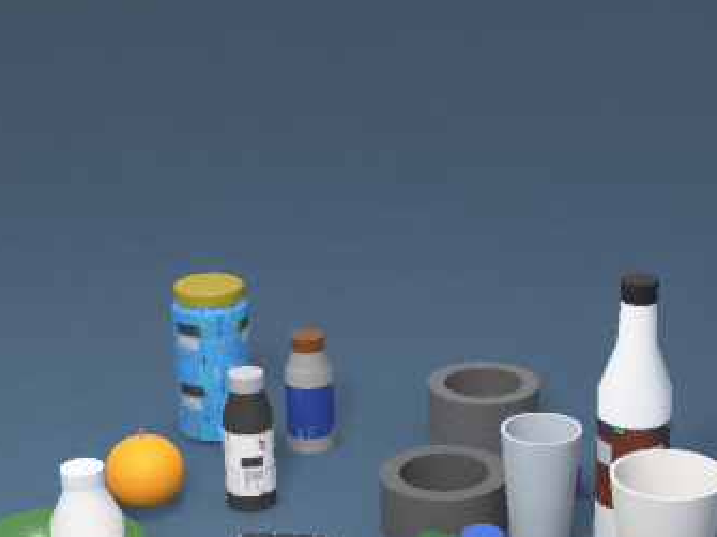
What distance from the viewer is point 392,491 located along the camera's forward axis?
4.391 feet

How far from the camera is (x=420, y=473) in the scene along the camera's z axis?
1405 millimetres

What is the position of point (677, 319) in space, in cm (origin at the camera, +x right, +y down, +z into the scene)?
(36.6, 5.8, 184.7)

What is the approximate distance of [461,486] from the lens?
1.410 meters

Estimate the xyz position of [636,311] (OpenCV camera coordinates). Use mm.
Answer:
(218, 33, 1263)

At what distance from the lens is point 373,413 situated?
1610 mm

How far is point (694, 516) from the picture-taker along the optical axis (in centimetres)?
119.9

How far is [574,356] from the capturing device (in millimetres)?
1745

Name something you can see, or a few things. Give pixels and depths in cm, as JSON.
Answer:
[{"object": "bottle", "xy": [249, 441], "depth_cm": 139.4}]

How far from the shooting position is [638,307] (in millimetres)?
1262

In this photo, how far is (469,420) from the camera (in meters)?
1.512
